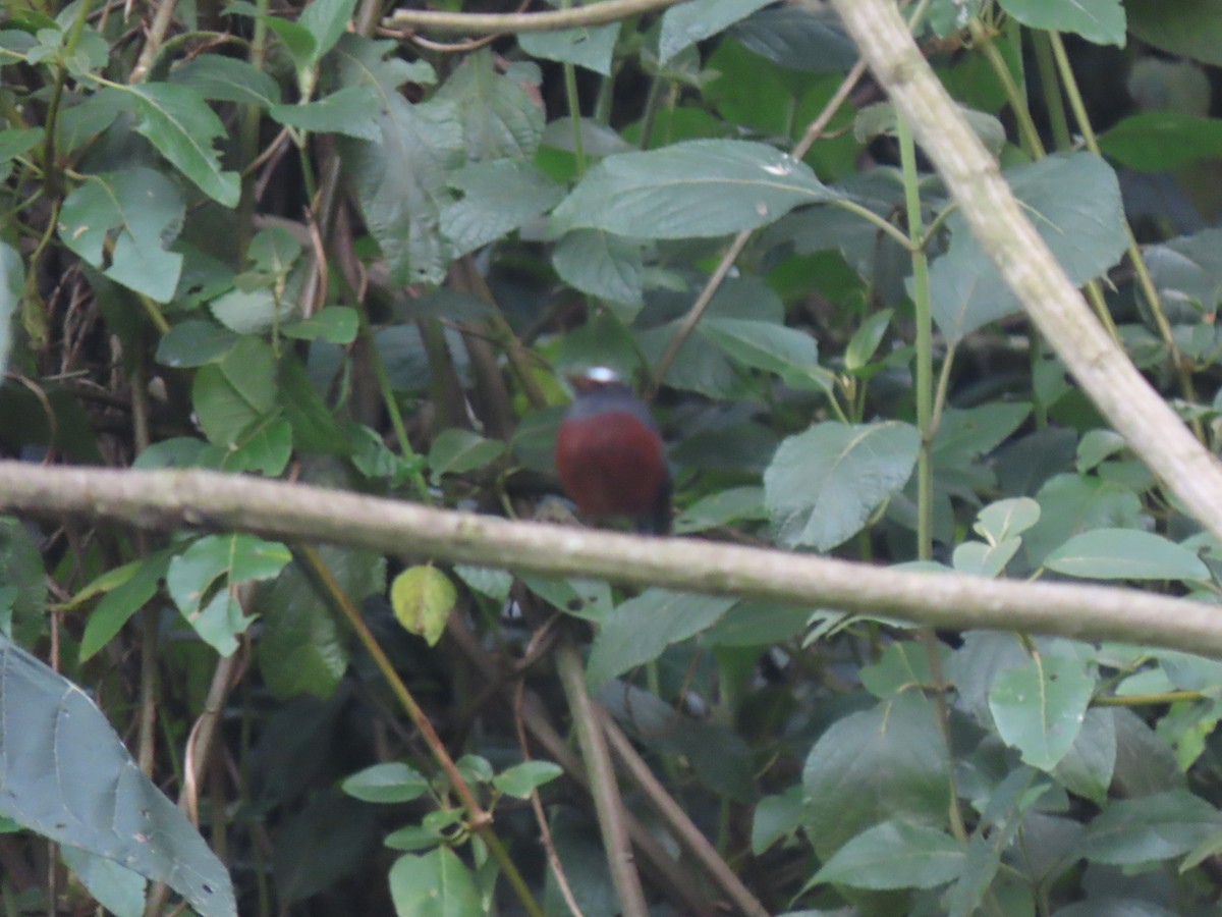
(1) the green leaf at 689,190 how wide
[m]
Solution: 0.048 m.
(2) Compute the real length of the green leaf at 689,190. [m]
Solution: 0.145 m.
